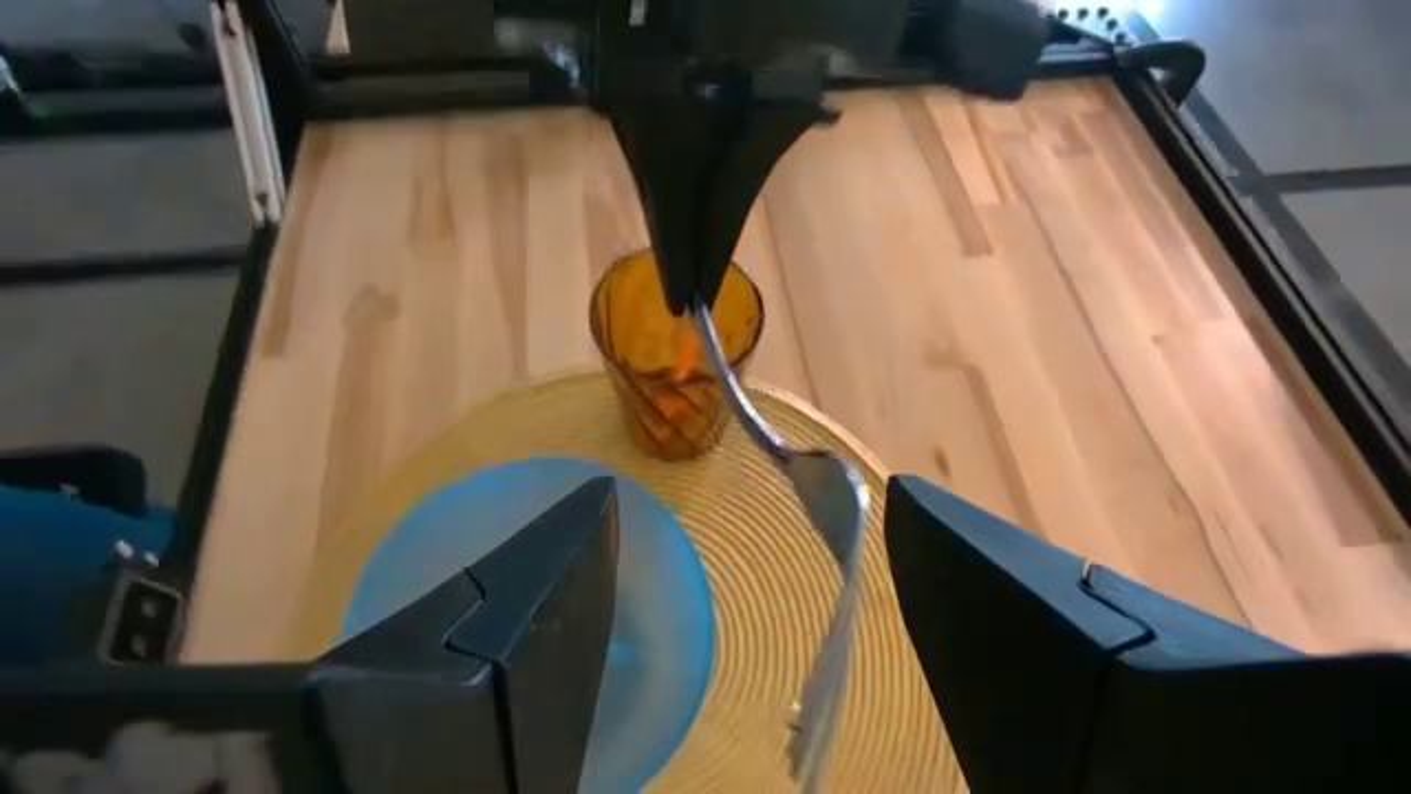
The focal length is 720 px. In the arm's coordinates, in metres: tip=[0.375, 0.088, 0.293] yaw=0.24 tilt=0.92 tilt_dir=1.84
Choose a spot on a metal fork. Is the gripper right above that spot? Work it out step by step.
Metal fork: pixel (830, 486)
Going straight down, the gripper lands at: (743, 746)
Offset right in the picture ~ 0.016 m
Offset up in the picture ~ 0.024 m
Picture right, in the arm's axes = (cos(yaw), sin(yaw)) = (cos(0.24), sin(0.24)) = (0.971, 0.238)
Picture up, in the arm's axes = (-sin(yaw), cos(yaw)) = (-0.238, 0.971)
Move = offset right * picture right + offset up * picture up = 0.016 * (0.971, 0.238) + 0.024 * (-0.238, 0.971) = (0.010, 0.027) m
Target = tip + move = (0.375, 0.088) + (0.010, 0.027) = (0.385, 0.115) m
Length of the move = sqrt(0.010**2 + 0.027**2) = 0.029 m
Lined up (within 0.02 m)? 0.029 >= 0.02, so no
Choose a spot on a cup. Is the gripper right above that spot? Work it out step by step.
Cup: pixel (669, 387)
Going straight down, the gripper lands at: (743, 746)
Offset right in the picture ~ -0.033 m
Offset up in the picture ~ 0.147 m
Picture right, in the arm's axes = (cos(yaw), sin(yaw)) = (cos(0.24), sin(0.24)) = (0.971, 0.238)
Picture up, in the arm's axes = (-sin(yaw), cos(yaw)) = (-0.238, 0.971)
Move = offset right * picture right + offset up * picture up = -0.033 * (0.971, 0.238) + 0.147 * (-0.238, 0.971) = (-0.067, 0.135) m
Target = tip + move = (0.375, 0.088) + (-0.067, 0.135) = (0.308, 0.223) m
Length of the move = sqrt((-0.067)**2 + 0.135**2) = 0.151 m
Lined up (within 0.02 m)? 0.151 >= 0.02, so no
